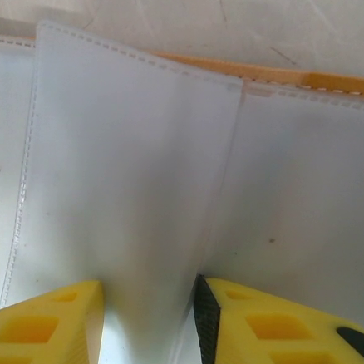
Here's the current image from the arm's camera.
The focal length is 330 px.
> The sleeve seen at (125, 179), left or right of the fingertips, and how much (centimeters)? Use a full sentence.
The lateral offset of the sleeve seen at (125, 179) from the gripper fingertips is 0.6 cm left.
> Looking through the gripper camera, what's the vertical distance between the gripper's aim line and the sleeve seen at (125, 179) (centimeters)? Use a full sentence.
The up/down offset of the sleeve seen at (125, 179) from the tool axis, in the gripper's own frame, is 3.7 cm up.
